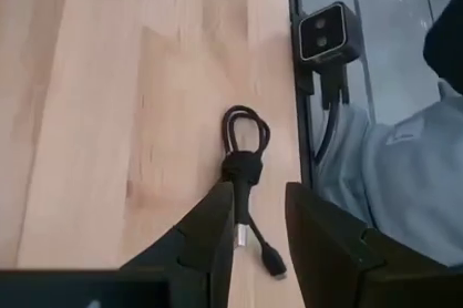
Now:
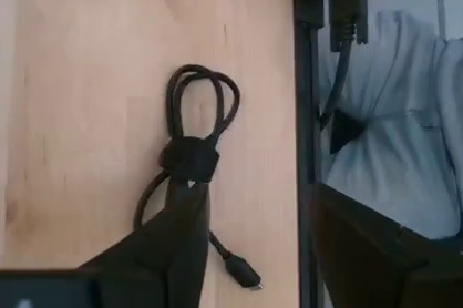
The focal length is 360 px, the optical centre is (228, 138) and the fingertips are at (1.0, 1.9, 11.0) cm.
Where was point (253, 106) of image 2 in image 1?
[274, 142]
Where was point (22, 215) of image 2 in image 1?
[136, 193]
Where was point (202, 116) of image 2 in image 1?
[243, 143]
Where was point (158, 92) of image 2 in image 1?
[218, 123]
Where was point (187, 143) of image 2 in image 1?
[238, 157]
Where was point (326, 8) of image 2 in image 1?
[316, 81]
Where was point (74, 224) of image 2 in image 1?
[167, 205]
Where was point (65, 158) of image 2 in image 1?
[163, 158]
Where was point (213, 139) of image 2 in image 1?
[259, 153]
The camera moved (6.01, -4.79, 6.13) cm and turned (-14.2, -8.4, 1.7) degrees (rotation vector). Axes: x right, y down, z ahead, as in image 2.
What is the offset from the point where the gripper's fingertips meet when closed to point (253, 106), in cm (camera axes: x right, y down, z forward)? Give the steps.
Same point in image 1: (274, 142)
Lens distortion: small
With the camera's turn undone = (274, 142) rotated by (14.2, 8.4, -1.7) degrees = (330, 47)
Shift in x = 330 - 253 = 77 px
Pixels from centre = 330 - 228 = 102 px
Depth = (focal length · move right - pixels from centre · move ahead) / shift = (360 · 6.01 - 102 · 6.13) / 77 = (2163.6 - 625.26) / 77 = 1538.34 / 77 = 20.0 cm
Right of the camera = (x - centre x) · depth / focal length = (253 - 228) · 20.0 / 360 = 1.4 cm
Down from the camera = (y - centre y) · depth / focal length = (106 - 138) · 20.0 / 360 = -1.8 cm
Offset = (right, down, depth) - fingertips = (1.4, -1.8, 20.0) - (1.0, 1.9, 11.0) = (0.4, -3.7, 9.0) cm
Between the fingers? no
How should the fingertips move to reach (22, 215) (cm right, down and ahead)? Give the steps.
Same point in image 1: (136, 193)
Lens distortion: small
With the camera's turn undone = (136, 193) rotated by (14.2, 8.4, -1.7) degrees = (192, 105)
Shift in x = 192 - 22 = 170 px
Pixels from centre = 192 - 228 = -36 px
Depth = (focal length · move right - pixels from centre · move ahead) / shift = (360 · 6.01 - (-36) · 6.13) / 170 = (2163.6 - (-220.68)) / 170 = 2384.28 / 170 = 14.0 cm
Right of the camera = (x - centre x) · depth / focal length = (22 - 228) · 14.0 / 360 = -8.0 cm
Down from the camera = (y - centre y) · depth / focal length = (215 - 138) · 14.0 / 360 = 3.0 cm
Offset = (right, down, depth) - fingertips = (-8.0, 3.0, 14.0) - (1.0, 1.9, 11.0) = (-9.0, 1.1, 3.0) cm
Between the fingers? no
